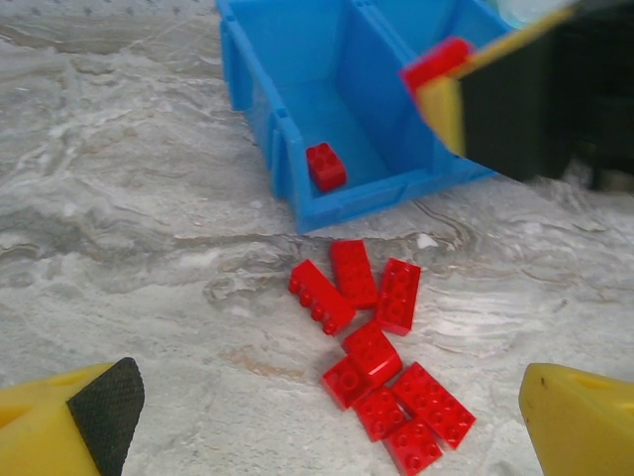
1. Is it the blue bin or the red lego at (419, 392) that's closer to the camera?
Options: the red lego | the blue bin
the red lego
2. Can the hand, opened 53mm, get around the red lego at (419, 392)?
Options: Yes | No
Yes
